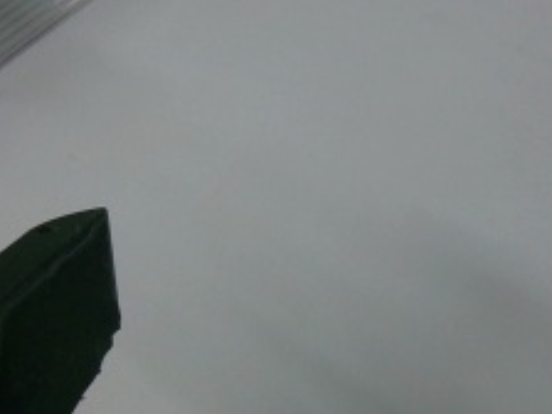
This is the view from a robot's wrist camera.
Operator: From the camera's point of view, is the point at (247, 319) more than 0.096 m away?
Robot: Yep.
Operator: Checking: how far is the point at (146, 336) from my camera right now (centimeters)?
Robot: 20.1 cm.
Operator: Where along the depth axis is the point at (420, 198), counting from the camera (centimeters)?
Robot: 21.1 cm.
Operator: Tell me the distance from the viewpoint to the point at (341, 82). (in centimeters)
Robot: 25.4 cm.
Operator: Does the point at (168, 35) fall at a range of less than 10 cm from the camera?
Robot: Nope.
